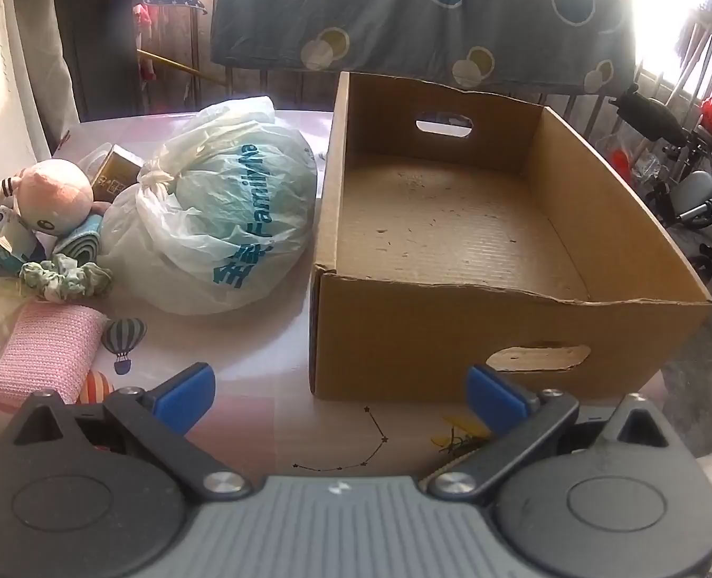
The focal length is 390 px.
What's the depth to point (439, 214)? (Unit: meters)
roughly 0.433 m
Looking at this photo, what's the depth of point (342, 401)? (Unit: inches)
roughly 10.1 in
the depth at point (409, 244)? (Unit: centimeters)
roughly 38.9 cm
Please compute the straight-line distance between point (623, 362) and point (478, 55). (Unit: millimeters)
roughly 1471 mm
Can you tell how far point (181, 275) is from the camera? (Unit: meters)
roughly 0.250 m
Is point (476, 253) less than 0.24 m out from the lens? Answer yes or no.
no
